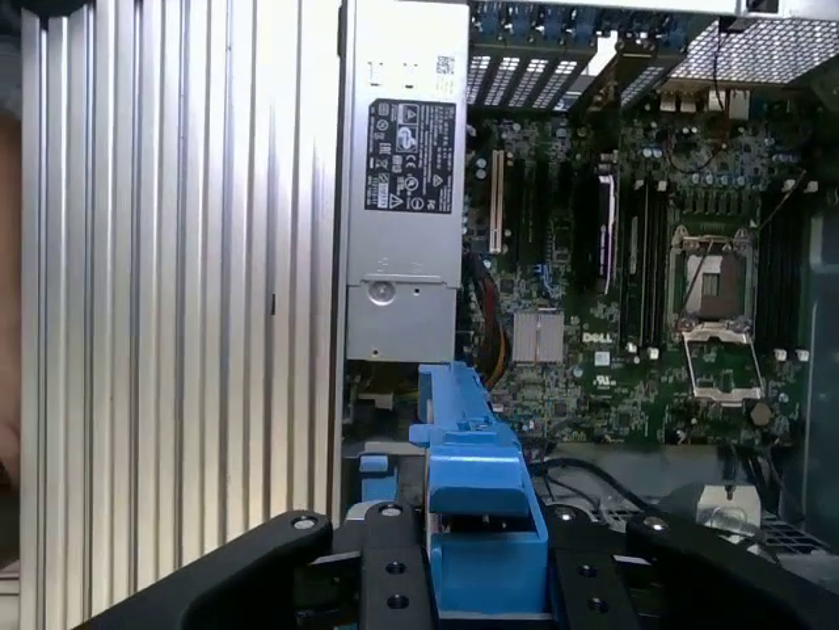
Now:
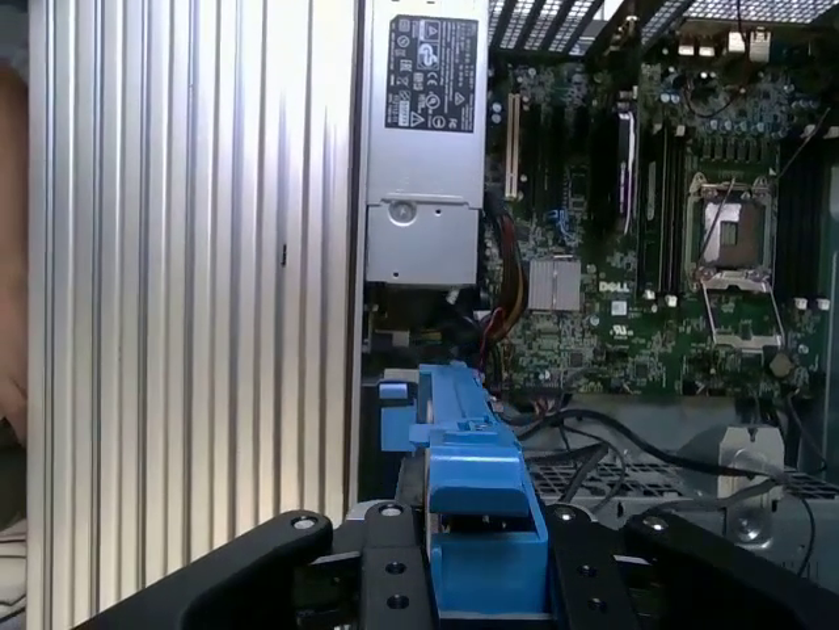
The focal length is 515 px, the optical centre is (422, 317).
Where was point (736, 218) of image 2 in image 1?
[717, 270]
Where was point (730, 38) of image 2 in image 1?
[710, 97]
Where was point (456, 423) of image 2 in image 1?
on the gripper
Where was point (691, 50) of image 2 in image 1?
[673, 106]
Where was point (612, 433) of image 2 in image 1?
[596, 481]
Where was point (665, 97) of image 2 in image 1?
[647, 152]
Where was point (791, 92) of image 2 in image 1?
[771, 145]
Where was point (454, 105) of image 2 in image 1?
[432, 187]
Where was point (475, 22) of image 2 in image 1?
[452, 106]
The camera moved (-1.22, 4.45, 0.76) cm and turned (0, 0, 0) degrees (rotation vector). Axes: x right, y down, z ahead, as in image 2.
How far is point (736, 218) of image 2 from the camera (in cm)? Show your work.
Same point in image 1: (717, 270)
Lens distortion: small
Corrected for the turn = (717, 270) rotated by (0, 0, 0) degrees = (717, 270)
Parallax in y = 270 - 218 = 52 px
Pixels from centre = 270 - 317 = -47 px
Depth = (focal length * move down - pixels from centre * move ahead) / parallax = (515 * 4.45 - (-47) * 0.76) / 52 = (2291.75 - (-35.72)) / 52 = 2327.47 / 52 = 44.8 cm
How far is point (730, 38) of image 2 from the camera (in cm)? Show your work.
Same point in image 1: (710, 97)
Lens distortion: small
Corrected for the turn = (710, 97) rotated by (0, 0, 0) degrees = (710, 97)
Parallax in y = 97 - 38 = 59 px
Pixels from centre = 97 - 317 = -220 px
Depth = (focal length * move down - pixels from centre * move ahead) / parallax = (515 * 4.45 - (-220) * 0.76) / 59 = (2291.75 - (-167.2)) / 59 = 2458.95 / 59 = 41.7 cm
